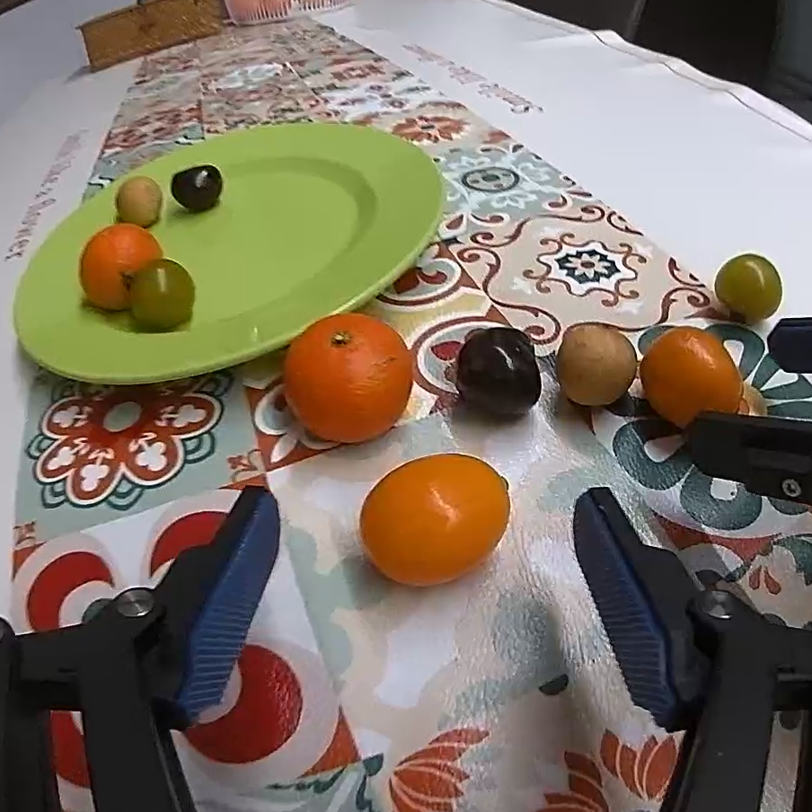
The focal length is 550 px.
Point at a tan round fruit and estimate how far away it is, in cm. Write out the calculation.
Location: (594, 357)
Edge pixels: (586, 405), (606, 326)
Span in pixels = √((606 - 586)² + (405 - 326)²) = 81 px
Physical span ≈ 2.5 cm
Depth = focal length × physical span / span in pixels = 550 × 2.5 / 81 = 17.0 cm
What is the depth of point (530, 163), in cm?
30.7
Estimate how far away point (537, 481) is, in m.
0.157
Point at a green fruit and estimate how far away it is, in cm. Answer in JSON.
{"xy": [160, 292], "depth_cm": 19.7}
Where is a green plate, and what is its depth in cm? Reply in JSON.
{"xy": [324, 211], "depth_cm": 26.6}
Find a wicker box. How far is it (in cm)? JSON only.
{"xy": [115, 37], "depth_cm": 73.1}
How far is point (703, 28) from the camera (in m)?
1.855
